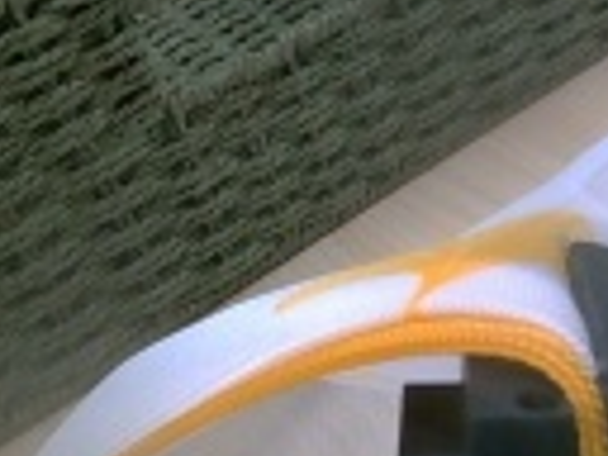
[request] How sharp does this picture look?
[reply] Soft and blurry
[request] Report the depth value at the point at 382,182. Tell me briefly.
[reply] Around 36 cm.
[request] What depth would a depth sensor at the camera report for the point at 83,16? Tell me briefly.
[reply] 28 cm, roughly.
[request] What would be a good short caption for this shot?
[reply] White, orange-edged item beside dark green weave
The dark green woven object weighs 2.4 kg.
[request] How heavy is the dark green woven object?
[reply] The dark green woven object weighs 2.4 kg.
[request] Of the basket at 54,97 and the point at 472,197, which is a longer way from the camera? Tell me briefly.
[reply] The point at 472,197, by depth.
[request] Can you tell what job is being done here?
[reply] Unclear; possibly handling the white and orange item
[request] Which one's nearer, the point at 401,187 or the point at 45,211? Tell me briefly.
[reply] The point at 45,211 is closest.
